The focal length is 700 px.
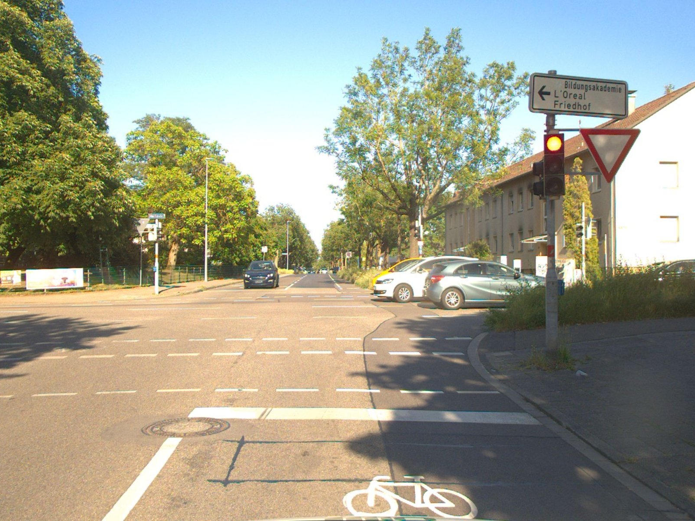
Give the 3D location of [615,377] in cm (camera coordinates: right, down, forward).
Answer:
(326, 135, 856)

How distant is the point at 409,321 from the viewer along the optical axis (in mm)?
16668

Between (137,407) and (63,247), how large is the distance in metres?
26.5

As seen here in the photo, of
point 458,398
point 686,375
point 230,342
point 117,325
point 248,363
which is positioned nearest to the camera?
point 458,398

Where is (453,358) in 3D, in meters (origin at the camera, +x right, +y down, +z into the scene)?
(1.62, 1.42, 10.72)

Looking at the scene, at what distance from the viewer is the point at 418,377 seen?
9.08m

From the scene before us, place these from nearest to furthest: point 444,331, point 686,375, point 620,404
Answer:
point 620,404, point 686,375, point 444,331

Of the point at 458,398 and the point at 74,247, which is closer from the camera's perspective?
the point at 458,398

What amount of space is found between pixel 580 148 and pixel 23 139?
29847mm

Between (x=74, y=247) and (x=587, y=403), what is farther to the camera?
(x=74, y=247)

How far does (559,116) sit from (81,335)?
10.1 meters

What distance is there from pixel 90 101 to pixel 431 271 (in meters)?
21.8

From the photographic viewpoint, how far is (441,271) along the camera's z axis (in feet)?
68.9

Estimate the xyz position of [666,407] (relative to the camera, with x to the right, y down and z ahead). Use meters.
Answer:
(3.16, 1.39, 6.99)

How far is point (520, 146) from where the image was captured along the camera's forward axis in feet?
122

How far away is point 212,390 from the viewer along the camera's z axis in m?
8.04

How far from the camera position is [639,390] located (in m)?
7.76

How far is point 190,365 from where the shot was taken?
393 inches

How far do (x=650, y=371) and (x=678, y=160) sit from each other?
106 ft

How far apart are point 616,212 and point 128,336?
29809mm

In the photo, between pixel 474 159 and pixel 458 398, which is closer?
pixel 458 398

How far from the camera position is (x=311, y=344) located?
1239 centimetres

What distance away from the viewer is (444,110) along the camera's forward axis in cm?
3363
